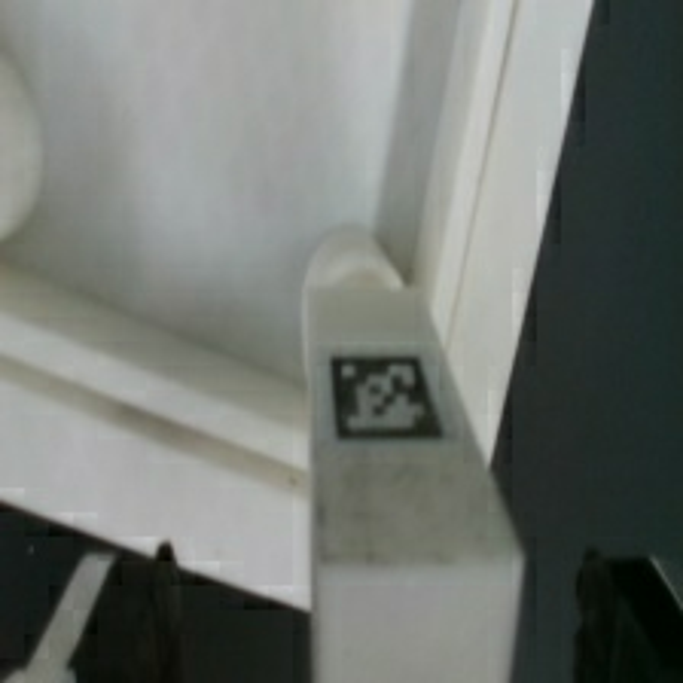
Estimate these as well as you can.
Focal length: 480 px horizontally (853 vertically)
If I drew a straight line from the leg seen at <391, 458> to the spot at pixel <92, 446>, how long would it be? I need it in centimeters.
9.3 centimeters
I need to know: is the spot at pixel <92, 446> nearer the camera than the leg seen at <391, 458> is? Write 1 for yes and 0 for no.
0
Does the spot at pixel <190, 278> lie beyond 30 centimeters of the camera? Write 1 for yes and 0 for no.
0
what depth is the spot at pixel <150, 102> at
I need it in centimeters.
14.8 centimeters
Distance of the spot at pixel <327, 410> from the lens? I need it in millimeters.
92 millimeters
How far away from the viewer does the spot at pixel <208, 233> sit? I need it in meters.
0.155 meters
